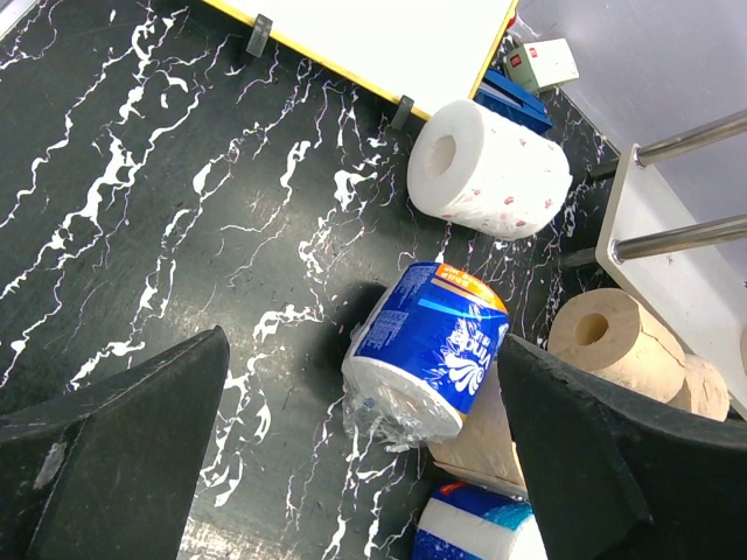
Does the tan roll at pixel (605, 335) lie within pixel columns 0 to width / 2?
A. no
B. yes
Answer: A
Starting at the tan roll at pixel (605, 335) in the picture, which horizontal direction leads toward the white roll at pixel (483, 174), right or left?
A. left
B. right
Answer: A
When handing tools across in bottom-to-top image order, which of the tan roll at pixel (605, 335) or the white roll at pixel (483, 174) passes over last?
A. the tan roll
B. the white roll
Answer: B
